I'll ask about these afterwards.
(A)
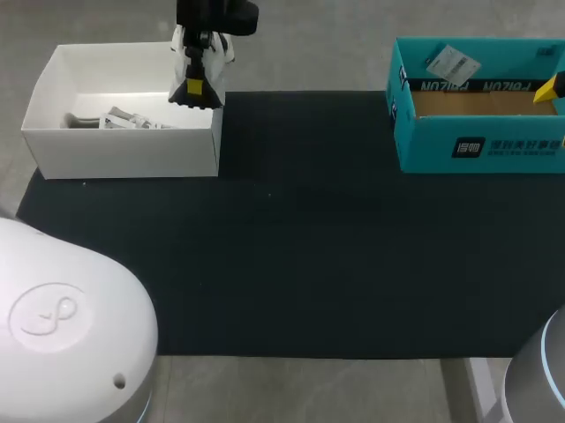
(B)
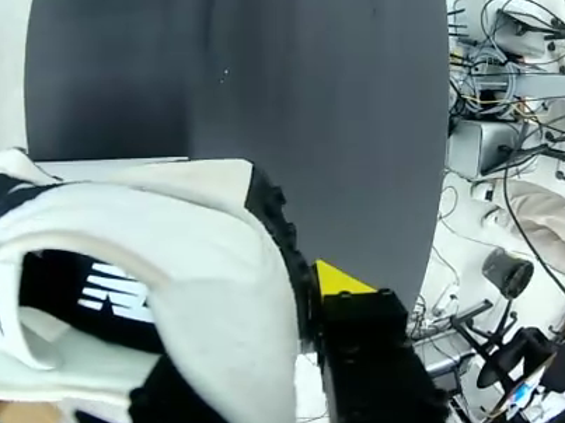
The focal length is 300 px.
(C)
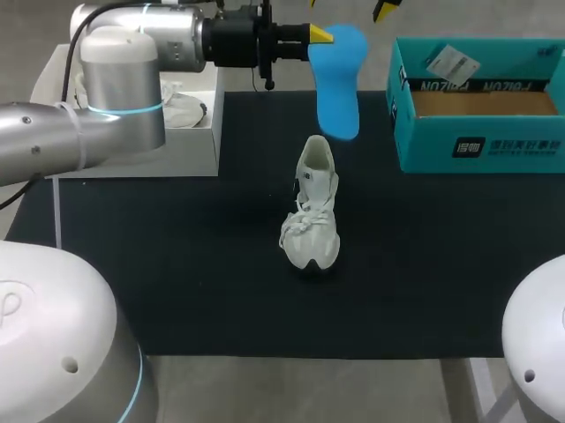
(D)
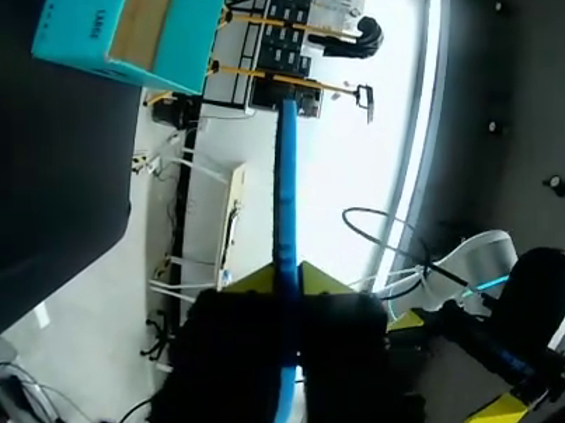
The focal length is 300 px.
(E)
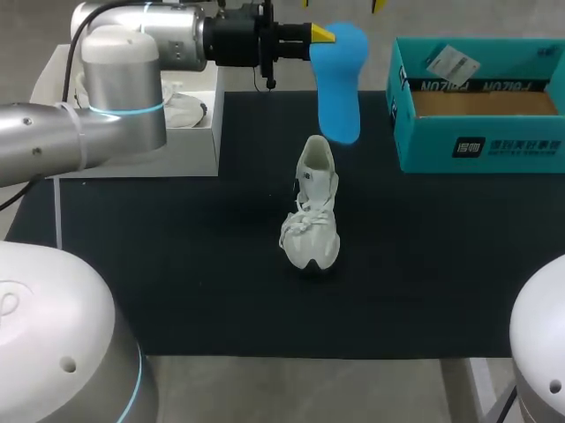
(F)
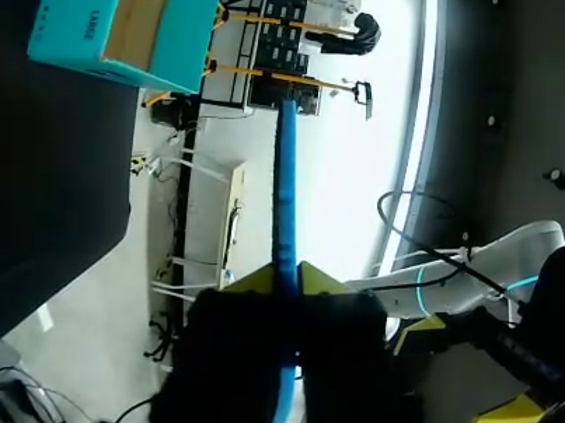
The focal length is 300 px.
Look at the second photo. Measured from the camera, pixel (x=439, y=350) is 1487 mm away.
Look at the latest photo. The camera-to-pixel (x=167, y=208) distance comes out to 3040 mm.
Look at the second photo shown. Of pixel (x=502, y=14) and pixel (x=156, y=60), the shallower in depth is pixel (x=156, y=60).
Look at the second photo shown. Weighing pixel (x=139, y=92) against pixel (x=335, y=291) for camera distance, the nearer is pixel (x=335, y=291).
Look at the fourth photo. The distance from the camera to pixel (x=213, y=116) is 3018 mm.
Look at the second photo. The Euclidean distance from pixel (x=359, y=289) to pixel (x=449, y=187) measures 1481 mm.
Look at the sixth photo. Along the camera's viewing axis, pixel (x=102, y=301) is 1873 mm out.
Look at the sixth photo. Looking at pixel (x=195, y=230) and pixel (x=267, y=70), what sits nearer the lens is pixel (x=267, y=70).
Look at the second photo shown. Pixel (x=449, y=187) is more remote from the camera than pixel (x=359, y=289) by 1231 mm.
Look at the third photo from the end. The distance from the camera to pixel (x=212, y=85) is 2926 mm.
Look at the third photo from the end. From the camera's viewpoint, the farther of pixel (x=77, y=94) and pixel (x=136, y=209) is pixel (x=136, y=209).
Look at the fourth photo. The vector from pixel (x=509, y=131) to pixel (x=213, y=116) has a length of 3234 mm.
